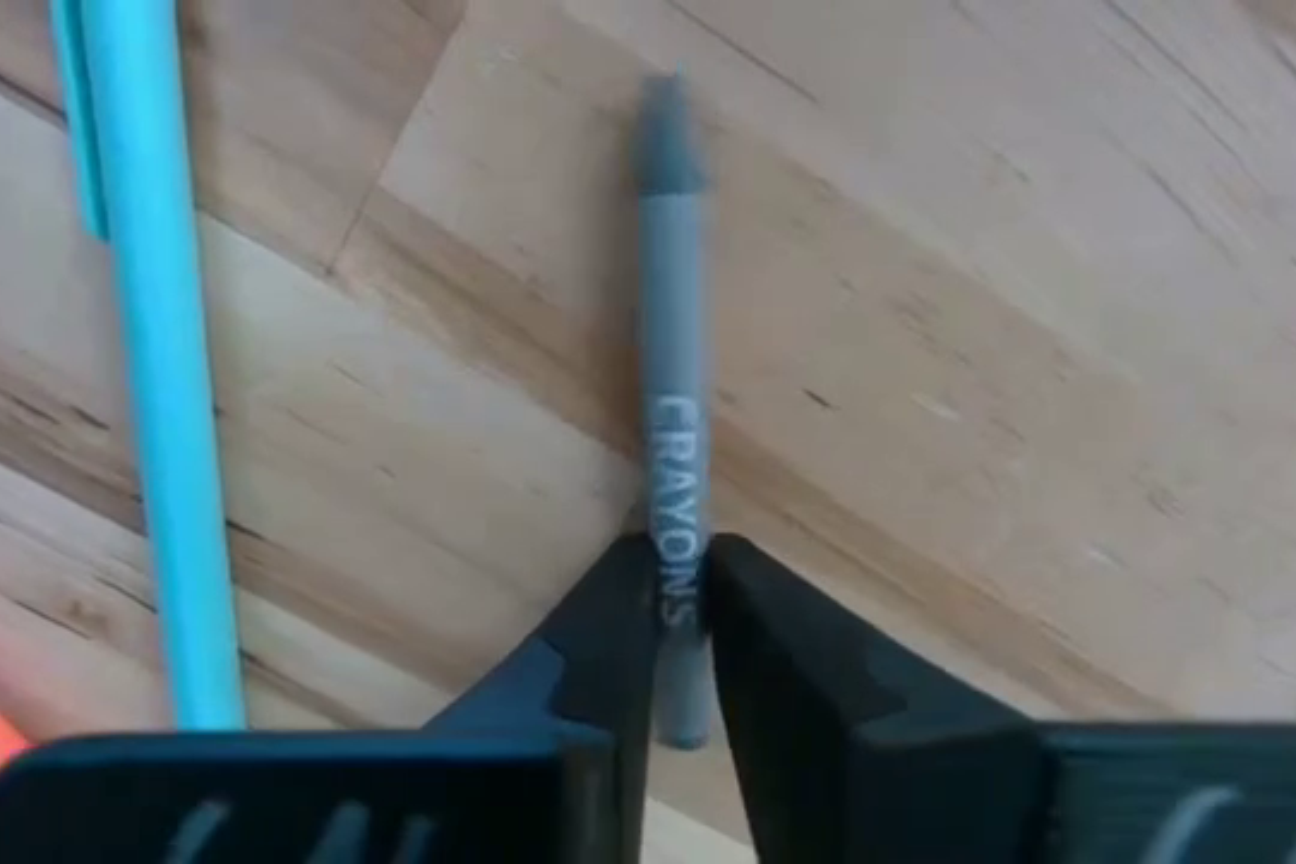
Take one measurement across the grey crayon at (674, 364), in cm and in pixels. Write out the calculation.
Actual size ≈ 8.9 cm
Opposite edges: (667, 77), (685, 747)
Apparent size = √((685 - 667)² + (747 - 77)²) = 670 px
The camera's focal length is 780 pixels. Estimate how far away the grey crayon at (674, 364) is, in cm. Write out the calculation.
Distance = focal length × actual size / apparent size = 780 × 8.9 / 670 = 10.4 cm
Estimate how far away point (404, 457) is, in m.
0.106
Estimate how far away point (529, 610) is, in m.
0.112
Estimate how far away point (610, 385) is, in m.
0.105
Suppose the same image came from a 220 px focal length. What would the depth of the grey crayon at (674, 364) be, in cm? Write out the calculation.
Distance = focal length × actual size / apparent size = 220 × 8.9 / 670 = 2.9 cm
